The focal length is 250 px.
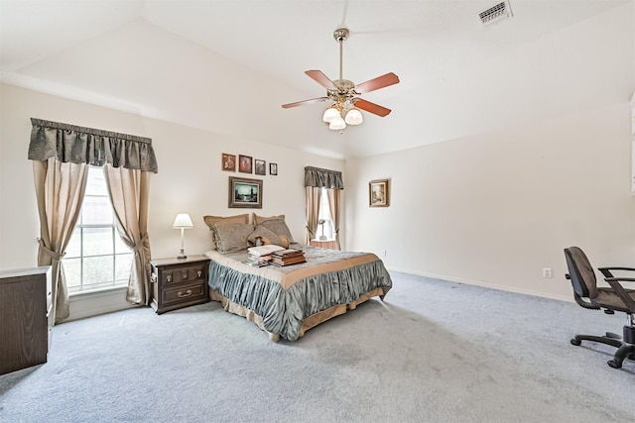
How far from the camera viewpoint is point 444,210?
15.3ft

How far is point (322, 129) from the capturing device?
4949 mm

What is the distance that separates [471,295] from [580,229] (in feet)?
5.39

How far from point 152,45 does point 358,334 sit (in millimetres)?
3682

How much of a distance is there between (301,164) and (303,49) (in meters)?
2.56

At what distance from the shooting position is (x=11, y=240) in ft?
8.45

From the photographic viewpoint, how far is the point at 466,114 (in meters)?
4.01

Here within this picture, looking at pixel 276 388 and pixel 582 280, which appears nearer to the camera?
pixel 276 388

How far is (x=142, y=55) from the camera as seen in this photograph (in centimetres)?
272

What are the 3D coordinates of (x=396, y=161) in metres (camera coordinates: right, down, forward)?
(1.66, -1.04, 5.33)

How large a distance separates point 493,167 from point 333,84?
3.29 m

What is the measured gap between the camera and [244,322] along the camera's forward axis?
2840 millimetres

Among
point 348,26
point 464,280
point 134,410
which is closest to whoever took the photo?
point 134,410

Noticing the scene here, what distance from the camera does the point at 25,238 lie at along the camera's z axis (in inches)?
104

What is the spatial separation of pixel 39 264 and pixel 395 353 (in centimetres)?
370

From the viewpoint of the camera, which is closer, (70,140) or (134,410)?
(134,410)

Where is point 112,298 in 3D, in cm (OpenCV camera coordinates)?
(-255, 109, 315)

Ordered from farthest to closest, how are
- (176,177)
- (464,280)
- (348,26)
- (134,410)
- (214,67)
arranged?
(464,280) → (176,177) → (214,67) → (348,26) → (134,410)

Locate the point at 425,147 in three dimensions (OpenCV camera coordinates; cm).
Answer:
(208, -125, 490)

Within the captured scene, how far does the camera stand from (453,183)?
4.55 meters

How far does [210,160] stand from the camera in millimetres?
4016

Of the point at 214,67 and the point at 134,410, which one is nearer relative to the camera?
the point at 134,410

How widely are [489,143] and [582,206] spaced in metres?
1.48
